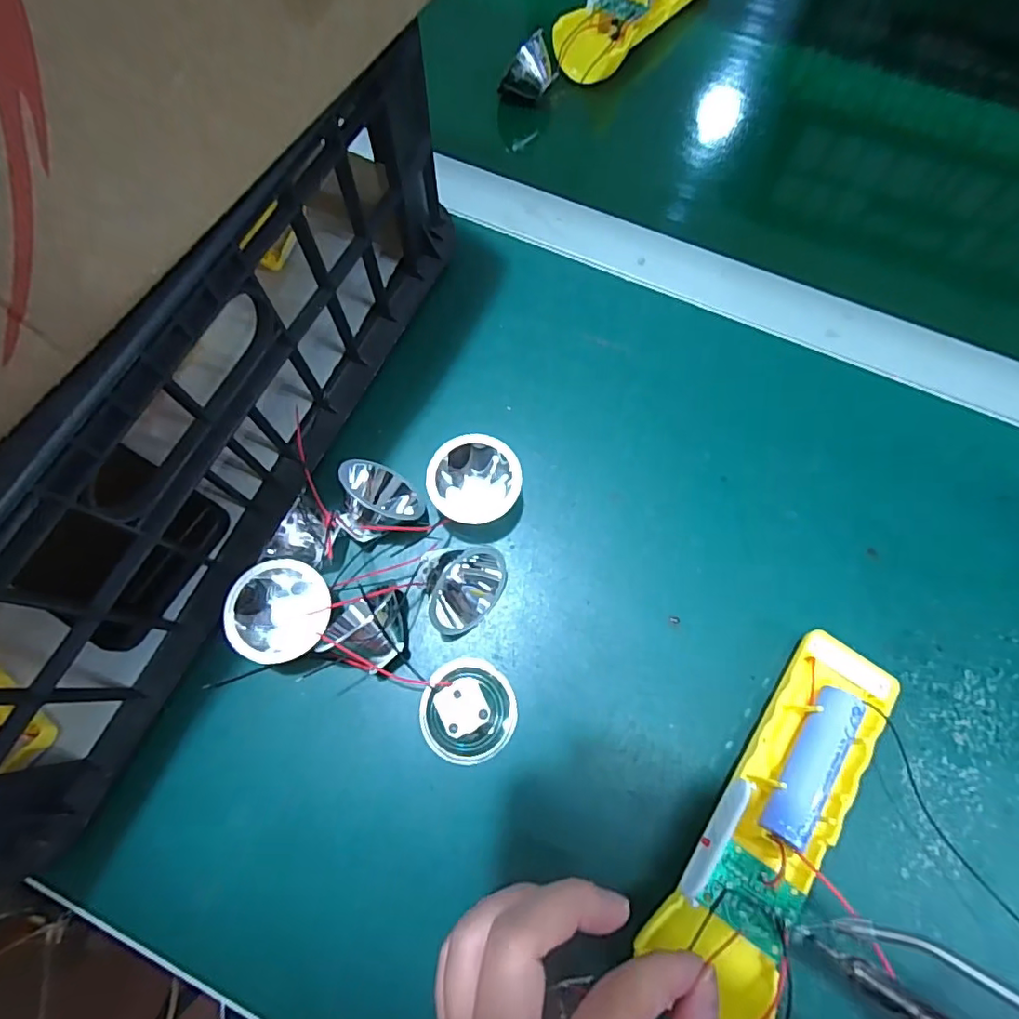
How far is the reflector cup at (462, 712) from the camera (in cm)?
24.3
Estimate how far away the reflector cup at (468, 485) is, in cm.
27.7
